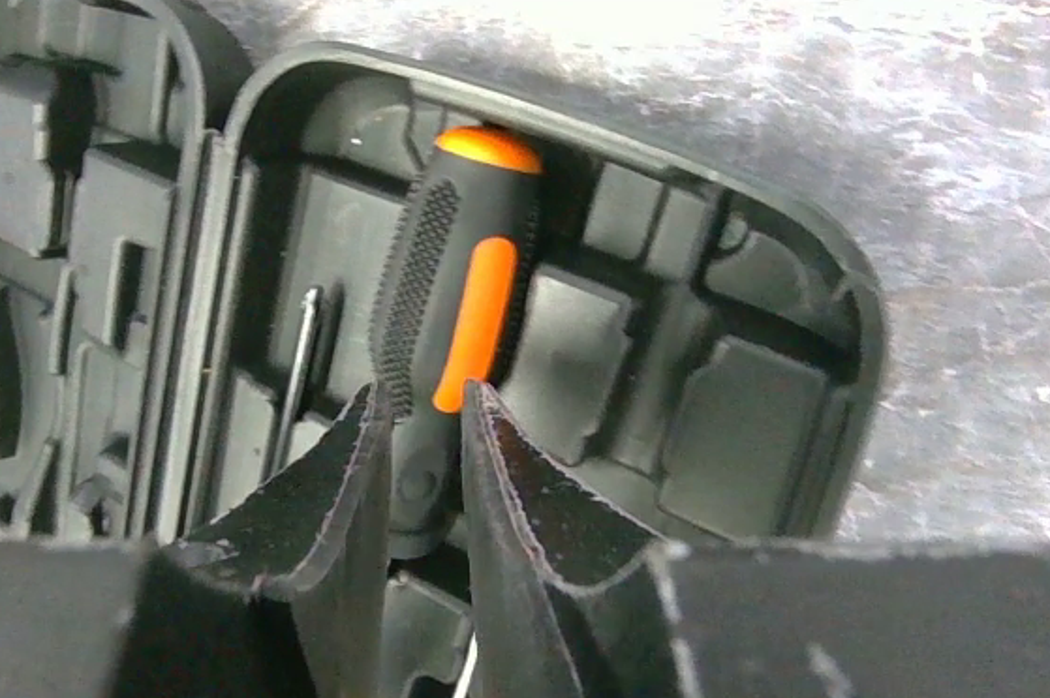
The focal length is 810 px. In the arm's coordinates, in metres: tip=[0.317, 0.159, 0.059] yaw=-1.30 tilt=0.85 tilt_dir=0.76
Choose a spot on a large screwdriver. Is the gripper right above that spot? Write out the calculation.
Large screwdriver: pixel (451, 293)
Where the gripper would land: (482, 370)
Offset right in the picture: about -0.006 m
Offset up in the picture: about 0.016 m
Picture right, in the arm's axes = (cos(yaw), sin(yaw)) = (cos(-1.30), sin(-1.30)) = (0.267, -0.964)
Picture up, in the arm's axes = (-sin(yaw), cos(yaw)) = (0.964, 0.267)
Move = offset right * picture right + offset up * picture up = -0.006 * (0.267, -0.964) + 0.016 * (0.964, 0.267) = (0.014, 0.010) m
New position = tip + move = (0.317, 0.159) + (0.014, 0.010) = (0.331, 0.169) m
Length of the move = sqrt(0.014^2 + 0.010^2) = 0.017 m
Lined up (within 0.02 m)? 0.017 < 0.02, so yes
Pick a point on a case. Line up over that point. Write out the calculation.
Case: pixel (119, 188)
Where the gripper would land: (482, 370)
Offset right in the picture: about -0.107 m
Offset up in the picture: about 0.037 m
Picture right, in the arm's axes = (cos(yaw), sin(yaw)) = (cos(-1.30), sin(-1.30)) = (0.267, -0.964)
Picture up, in the arm's axes = (-sin(yaw), cos(yaw)) = (0.964, 0.267)
Move = offset right * picture right + offset up * picture up = -0.107 * (0.267, -0.964) + 0.037 * (0.964, 0.267) = (0.007, 0.113) m
New position = tip + move = (0.317, 0.159) + (0.007, 0.113) = (0.324, 0.272) m
Length of the move = sqrt(0.007^2 + 0.113^2) = 0.113 m
Lined up before the move (within 0.02 m)? 0.113 >= 0.02, so no
